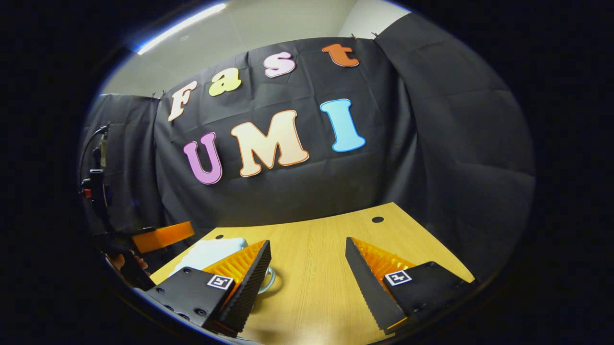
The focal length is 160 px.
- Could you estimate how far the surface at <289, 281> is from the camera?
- Approximately 38.5 centimetres
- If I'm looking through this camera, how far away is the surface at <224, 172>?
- Approximately 76.8 centimetres
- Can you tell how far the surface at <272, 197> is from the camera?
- Approximately 78.8 centimetres
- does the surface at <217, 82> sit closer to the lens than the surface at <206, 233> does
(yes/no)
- Yes
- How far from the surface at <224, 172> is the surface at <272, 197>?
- Approximately 32.1 centimetres
